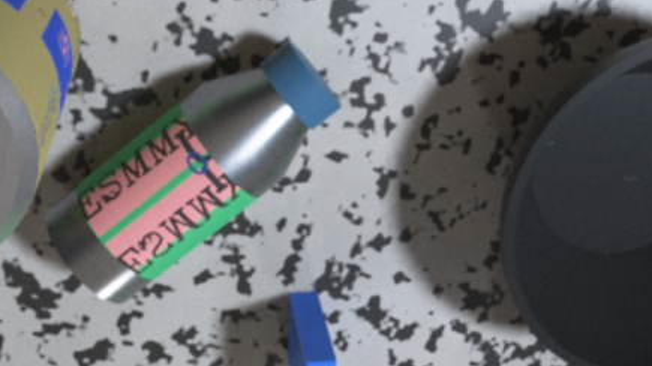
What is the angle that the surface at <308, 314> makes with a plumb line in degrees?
approximately 0°
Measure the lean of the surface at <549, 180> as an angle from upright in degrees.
approximately 90°
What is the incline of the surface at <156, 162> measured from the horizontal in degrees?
approximately 46°
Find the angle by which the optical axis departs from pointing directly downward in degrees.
approximately 25°
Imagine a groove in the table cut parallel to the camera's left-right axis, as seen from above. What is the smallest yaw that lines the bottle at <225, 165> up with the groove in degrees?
approximately 38°
